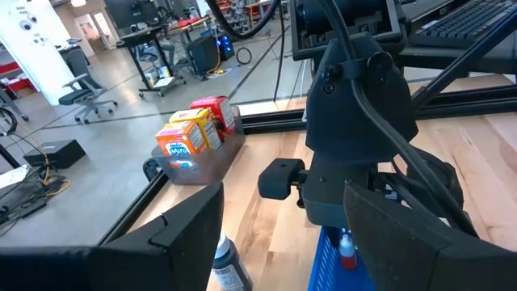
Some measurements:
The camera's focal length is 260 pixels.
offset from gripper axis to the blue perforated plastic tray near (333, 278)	right by 7.3cm, down by 18.9cm
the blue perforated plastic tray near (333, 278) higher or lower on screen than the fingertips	lower
